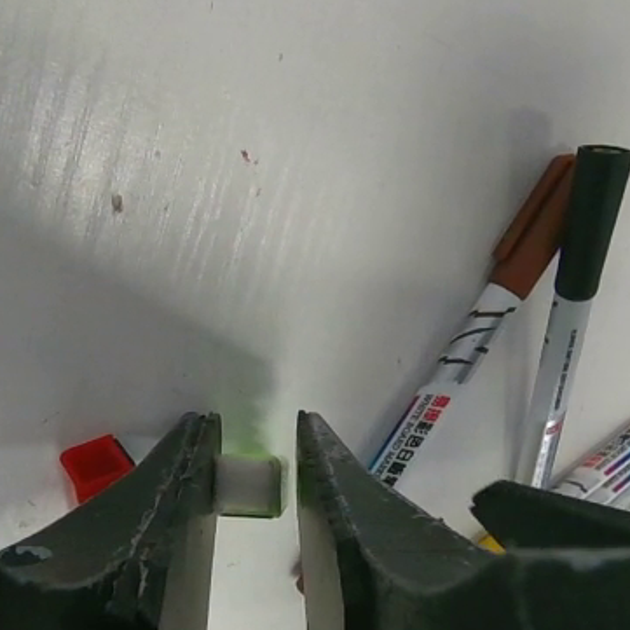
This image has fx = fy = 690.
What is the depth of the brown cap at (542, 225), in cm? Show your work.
Real span ~ 1.3 cm
Edges: (518, 210), (561, 237)
Span in pixels = sqrt((561 - 518)**2 + (237 - 210)**2) = 51 px
Depth = focal length * real span / span in pixels = 690 * 1.3 / 51 = 17.6 cm
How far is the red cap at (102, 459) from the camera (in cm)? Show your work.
Real span ~ 1.1 cm
Edges: (71, 478), (121, 448)
Span in pixels = sqrt((121 - 71)**2 + (478 - 448)**2) = 58 px
Depth = focal length * real span / span in pixels = 690 * 1.1 / 58 = 13.1 cm
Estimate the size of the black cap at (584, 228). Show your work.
Real span ~ 4.0 cm
Edges: (566, 299), (607, 147)
Span in pixels = sqrt((607 - 566)**2 + (299 - 147)**2) = 157 px
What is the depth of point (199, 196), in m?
0.129
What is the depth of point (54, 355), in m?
0.126
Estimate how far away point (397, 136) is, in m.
0.149
